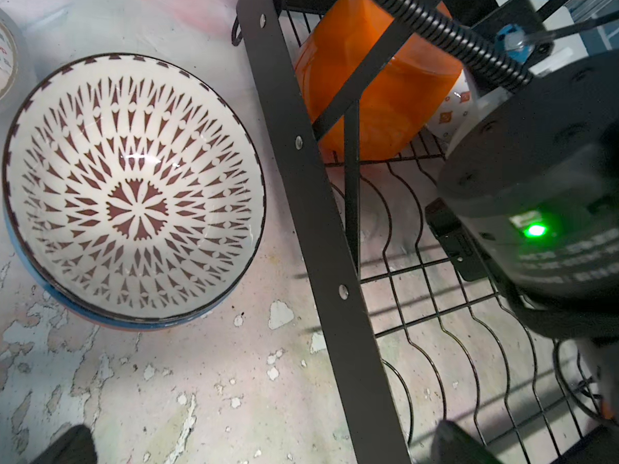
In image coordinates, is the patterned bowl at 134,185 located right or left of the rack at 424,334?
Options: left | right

left

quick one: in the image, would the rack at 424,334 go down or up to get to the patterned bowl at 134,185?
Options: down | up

up

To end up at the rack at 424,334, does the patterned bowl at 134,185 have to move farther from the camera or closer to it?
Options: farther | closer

farther

